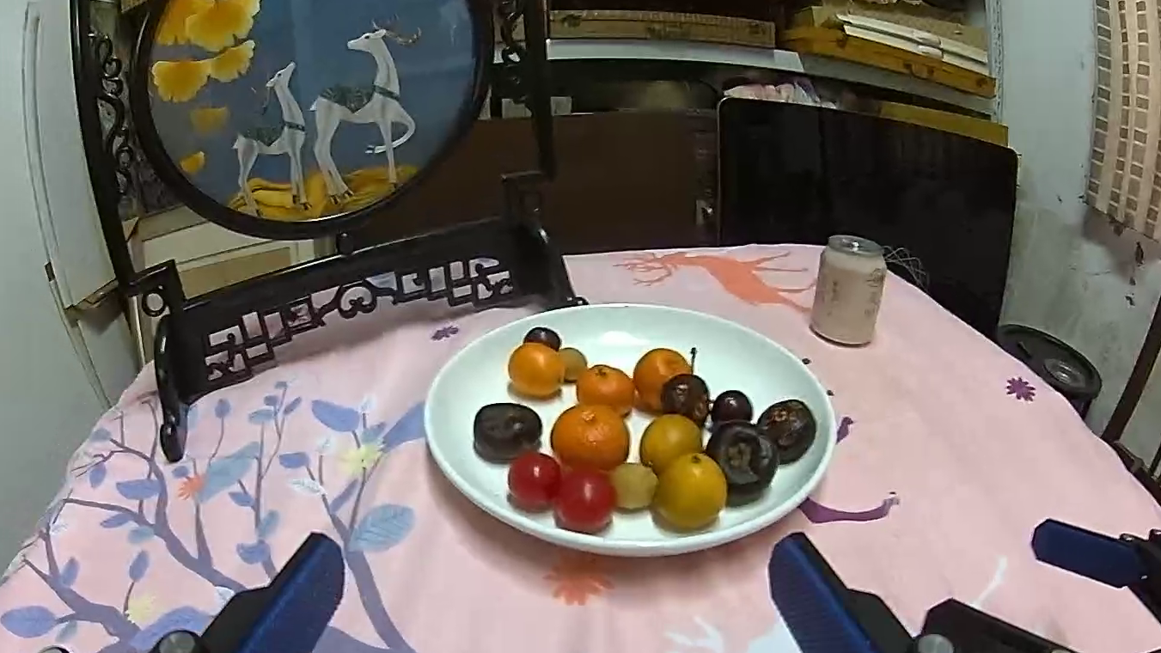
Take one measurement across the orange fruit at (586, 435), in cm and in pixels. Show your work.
Physical span: about 4.3 cm
Edge pixels: (551, 431), (629, 441)
Span in pixels = sqrt((629 - 551)^2 + (441 - 431)^2) = 79 px
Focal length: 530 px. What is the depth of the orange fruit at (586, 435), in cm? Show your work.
Distance = focal length * physical span / span in pixels = 530 * 4.3 / 79 = 28.8 cm
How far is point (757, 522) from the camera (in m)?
0.22
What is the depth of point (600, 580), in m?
0.24
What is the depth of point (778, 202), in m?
1.06
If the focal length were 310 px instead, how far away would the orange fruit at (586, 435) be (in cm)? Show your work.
Distance = focal length * physical span / span in pixels = 310 * 4.3 / 79 = 16.9 cm
